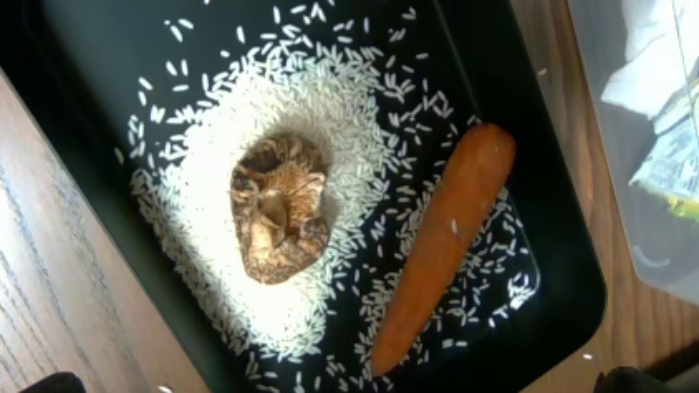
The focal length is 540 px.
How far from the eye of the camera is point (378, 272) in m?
0.272

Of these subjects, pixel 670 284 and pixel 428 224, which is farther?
pixel 670 284

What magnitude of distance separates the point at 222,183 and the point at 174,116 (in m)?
0.035

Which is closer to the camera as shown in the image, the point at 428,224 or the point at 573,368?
the point at 428,224

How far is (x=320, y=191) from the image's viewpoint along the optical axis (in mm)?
239

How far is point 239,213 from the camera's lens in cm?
22.7

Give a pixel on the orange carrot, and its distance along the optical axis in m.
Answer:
[441,241], 0.255 m

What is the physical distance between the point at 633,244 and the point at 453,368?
13.7 cm

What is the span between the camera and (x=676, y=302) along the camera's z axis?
351 millimetres

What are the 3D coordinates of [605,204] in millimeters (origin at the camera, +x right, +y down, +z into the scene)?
(151, 5, 318)

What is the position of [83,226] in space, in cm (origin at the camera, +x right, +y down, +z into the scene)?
(-11.3, 1.3, 22.6)

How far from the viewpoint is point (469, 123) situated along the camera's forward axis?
0.907ft

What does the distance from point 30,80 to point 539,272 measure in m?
0.266

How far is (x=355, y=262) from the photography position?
0.267 m

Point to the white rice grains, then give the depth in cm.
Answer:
(305, 92), 24.5 cm

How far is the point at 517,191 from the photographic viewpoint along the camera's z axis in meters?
0.287

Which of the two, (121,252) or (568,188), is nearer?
(121,252)

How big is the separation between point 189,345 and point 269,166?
9.0 cm

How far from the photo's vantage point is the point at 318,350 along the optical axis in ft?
0.880
